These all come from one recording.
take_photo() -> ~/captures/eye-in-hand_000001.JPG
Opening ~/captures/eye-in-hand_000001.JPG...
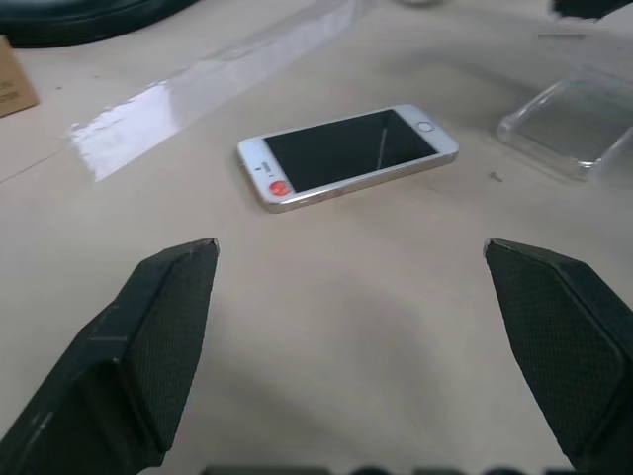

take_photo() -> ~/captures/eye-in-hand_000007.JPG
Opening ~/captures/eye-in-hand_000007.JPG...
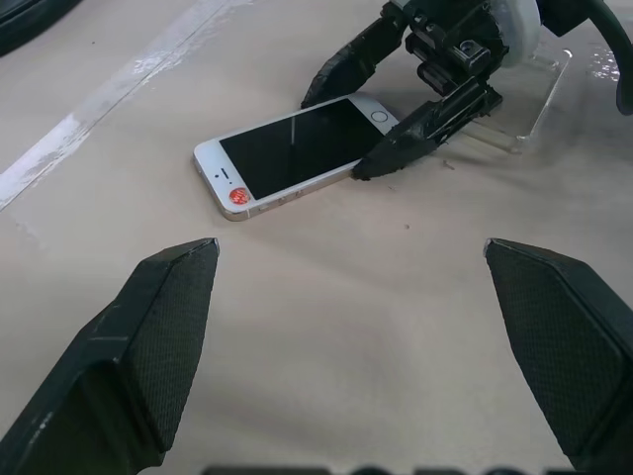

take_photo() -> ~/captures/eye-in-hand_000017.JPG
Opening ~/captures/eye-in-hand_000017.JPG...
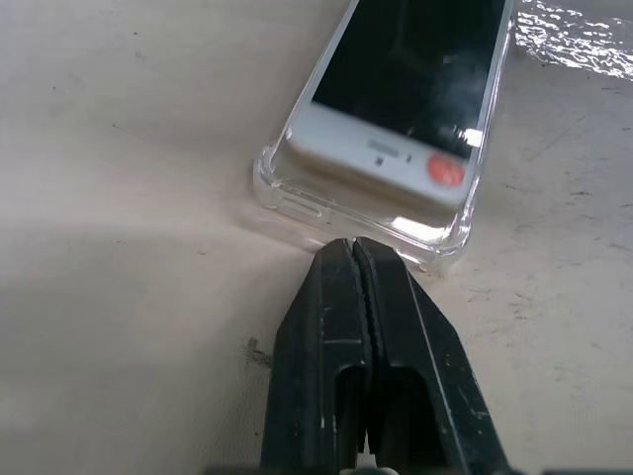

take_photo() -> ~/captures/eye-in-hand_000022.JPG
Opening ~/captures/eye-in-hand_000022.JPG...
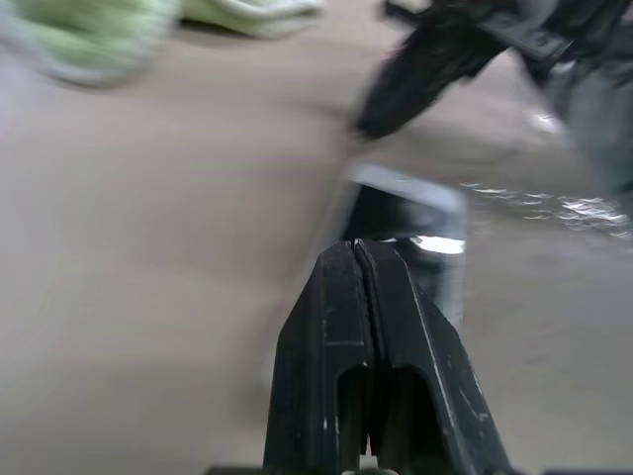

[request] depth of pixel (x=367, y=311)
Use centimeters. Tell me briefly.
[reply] That's 6.7 centimetres.
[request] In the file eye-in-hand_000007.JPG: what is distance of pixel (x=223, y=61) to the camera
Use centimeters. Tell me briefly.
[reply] It's 27.4 centimetres away.
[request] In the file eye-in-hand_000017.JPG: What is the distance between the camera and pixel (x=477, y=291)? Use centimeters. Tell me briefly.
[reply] Close to 10.3 centimetres.
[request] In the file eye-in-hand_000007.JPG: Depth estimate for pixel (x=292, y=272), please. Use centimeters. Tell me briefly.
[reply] Approximately 17.8 centimetres.
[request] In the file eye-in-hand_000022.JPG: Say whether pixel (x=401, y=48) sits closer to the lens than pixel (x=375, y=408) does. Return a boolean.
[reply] False
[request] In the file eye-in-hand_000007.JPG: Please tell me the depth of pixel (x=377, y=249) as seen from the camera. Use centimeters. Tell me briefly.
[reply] I'd say 18.6 centimetres.
